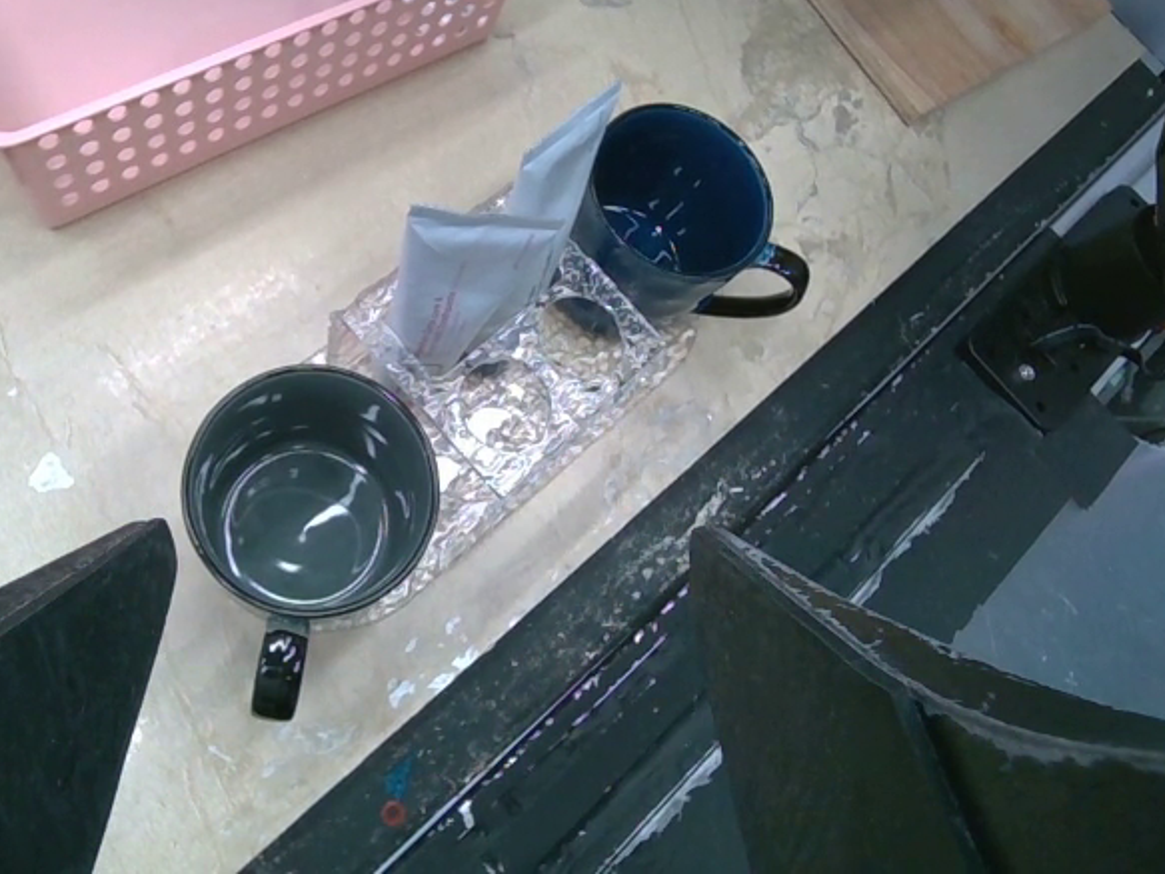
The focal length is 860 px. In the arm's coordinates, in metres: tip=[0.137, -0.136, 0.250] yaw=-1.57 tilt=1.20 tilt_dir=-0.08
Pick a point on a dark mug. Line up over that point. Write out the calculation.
Dark mug: at (308, 469)
Spot straight below the gripper: (336, 646)
Error right in the image ≈ -0.018 m
Error up in the image ≈ 0.074 m
Image right, in the arm's axes = (cos(yaw), sin(yaw)) = (cos(-1.57), sin(-1.57)) = (0.001, -1.000)
Image up, in the arm's axes = (-sin(yaw), cos(yaw)) = (1.000, 0.001)
Move = error right × image right + error up × image up = -0.018 × (0.001, -1.000) + 0.074 × (1.000, 0.001) = (0.074, 0.018) m
New position = tip + move = (0.137, -0.136) + (0.074, 0.018) = (0.211, -0.118) m
Distance to move = √(0.074² + 0.018²) = 0.076 m
Already lined up (within 0.02 m)? 0.076 ≥ 0.02, so no
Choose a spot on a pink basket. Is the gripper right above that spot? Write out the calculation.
Pink basket: at (120, 43)
Spot straight below the gripper: (336, 646)
Error right in the image ≈ -0.129 m
Error up in the image ≈ 0.297 m
Image right, in the arm's axes = (cos(yaw), sin(yaw)) = (cos(-1.57), sin(-1.57)) = (0.001, -1.000)
Image up, in the arm's axes = (-sin(yaw), cos(yaw)) = (1.000, 0.001)
Move = error right × image right + error up × image up = -0.129 × (0.001, -1.000) + 0.297 × (1.000, 0.001) = (0.297, 0.129) m
New position = tip + move = (0.137, -0.136) + (0.297, 0.129) = (0.434, -0.007) m
Distance to move = √(0.297² + 0.129²) = 0.324 m
Lined up (within 0.02 m)? 0.324 ≥ 0.02, so no
